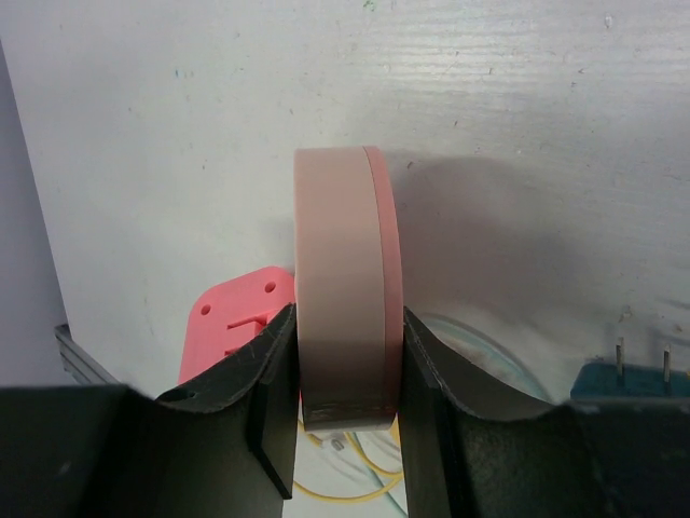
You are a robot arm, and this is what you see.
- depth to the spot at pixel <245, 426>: 2.6 inches
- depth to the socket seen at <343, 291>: 4.4 inches
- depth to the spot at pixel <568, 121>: 5.7 inches
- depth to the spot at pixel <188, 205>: 12.3 inches
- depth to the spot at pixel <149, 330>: 16.5 inches
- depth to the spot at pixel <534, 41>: 5.7 inches
